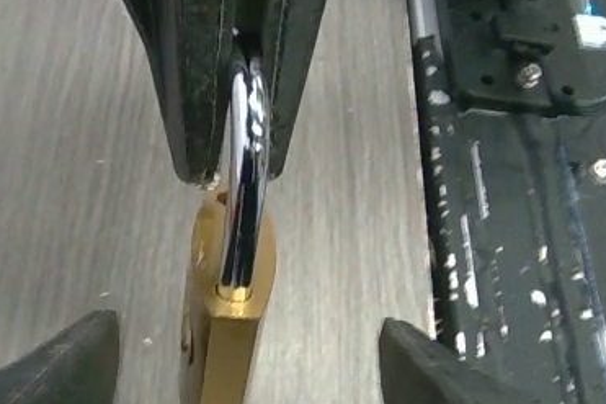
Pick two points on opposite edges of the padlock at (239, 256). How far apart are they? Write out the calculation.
Real size ≈ 1.6 cm
Edge pixels: (192, 250), (274, 261)
Size in the image = √((274 - 192)² + (261 - 250)²) = 83 px
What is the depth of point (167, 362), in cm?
22.3
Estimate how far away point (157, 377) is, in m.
0.220
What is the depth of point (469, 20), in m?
0.309
